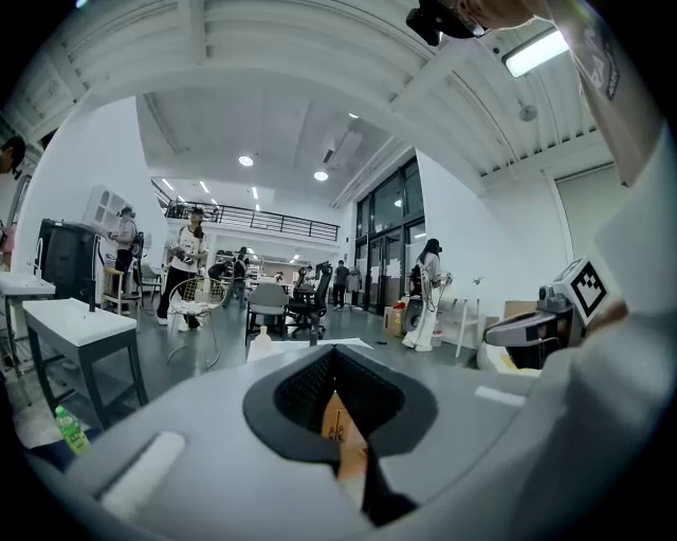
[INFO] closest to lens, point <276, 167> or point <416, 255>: point <416, 255>
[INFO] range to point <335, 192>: 22.5 feet
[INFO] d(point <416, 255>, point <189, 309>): 14.1 feet
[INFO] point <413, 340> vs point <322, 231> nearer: point <413, 340>
